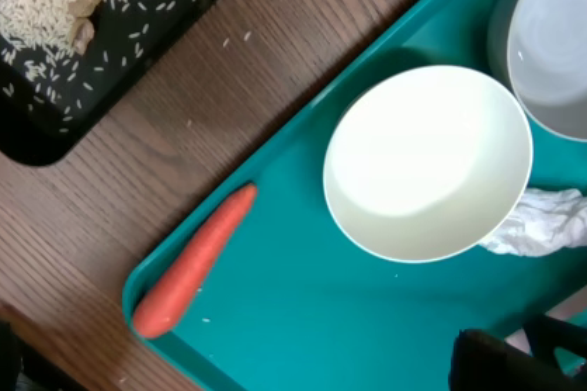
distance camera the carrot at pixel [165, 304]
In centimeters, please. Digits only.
31.6
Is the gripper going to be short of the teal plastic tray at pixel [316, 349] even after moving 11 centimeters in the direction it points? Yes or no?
yes
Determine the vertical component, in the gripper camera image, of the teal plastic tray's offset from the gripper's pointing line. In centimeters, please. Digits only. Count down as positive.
20.9
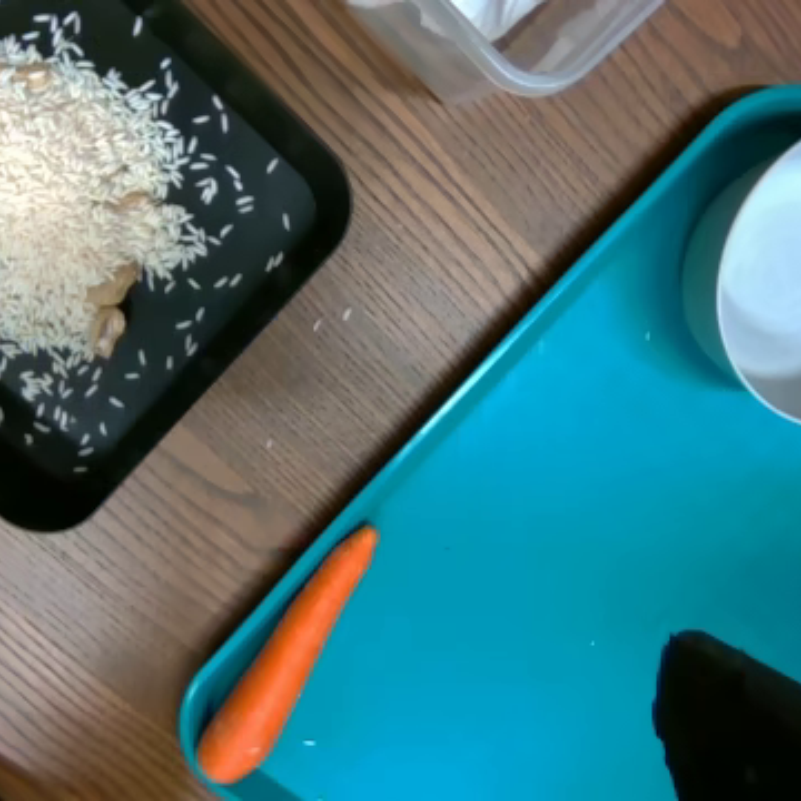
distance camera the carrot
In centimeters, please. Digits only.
32.0
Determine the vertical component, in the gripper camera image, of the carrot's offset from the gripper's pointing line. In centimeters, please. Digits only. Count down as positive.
20.1
